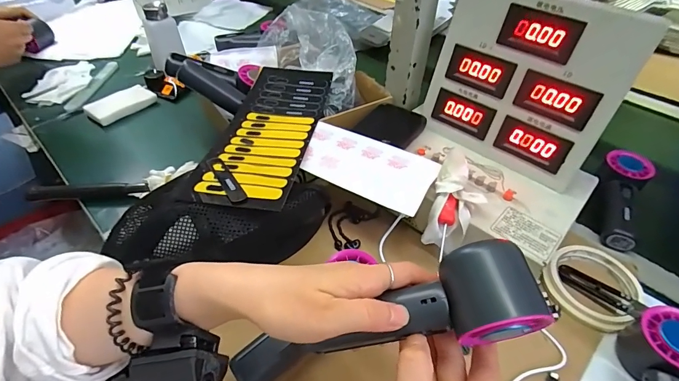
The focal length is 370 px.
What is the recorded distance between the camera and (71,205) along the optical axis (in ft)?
2.491

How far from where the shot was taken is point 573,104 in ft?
1.303

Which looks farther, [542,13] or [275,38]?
[275,38]

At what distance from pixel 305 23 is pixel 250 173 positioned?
13.26 inches

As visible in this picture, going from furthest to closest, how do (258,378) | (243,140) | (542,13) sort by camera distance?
(243,140), (542,13), (258,378)

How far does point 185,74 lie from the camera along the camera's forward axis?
50.2 centimetres

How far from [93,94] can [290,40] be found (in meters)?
0.363

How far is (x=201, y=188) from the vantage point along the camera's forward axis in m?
0.387

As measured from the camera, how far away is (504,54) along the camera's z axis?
424 mm

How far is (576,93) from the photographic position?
0.395 m

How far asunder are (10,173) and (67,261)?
1.966 ft

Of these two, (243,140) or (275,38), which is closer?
(243,140)

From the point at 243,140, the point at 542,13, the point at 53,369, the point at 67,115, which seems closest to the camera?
the point at 53,369

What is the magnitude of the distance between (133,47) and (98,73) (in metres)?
0.124

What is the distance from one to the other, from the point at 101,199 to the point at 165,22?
0.369 meters

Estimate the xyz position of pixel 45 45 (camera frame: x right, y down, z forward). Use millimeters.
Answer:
(-632, -313, 807)

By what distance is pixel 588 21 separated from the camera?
36.8 cm

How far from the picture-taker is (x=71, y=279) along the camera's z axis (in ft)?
0.912

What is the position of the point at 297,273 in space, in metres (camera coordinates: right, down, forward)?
(-0.027, 0.054, 0.243)

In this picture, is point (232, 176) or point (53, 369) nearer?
point (53, 369)

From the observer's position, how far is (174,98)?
0.667m

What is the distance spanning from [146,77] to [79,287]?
20.88 inches

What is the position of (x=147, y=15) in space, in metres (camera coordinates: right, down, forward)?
(-0.334, -0.306, 0.653)
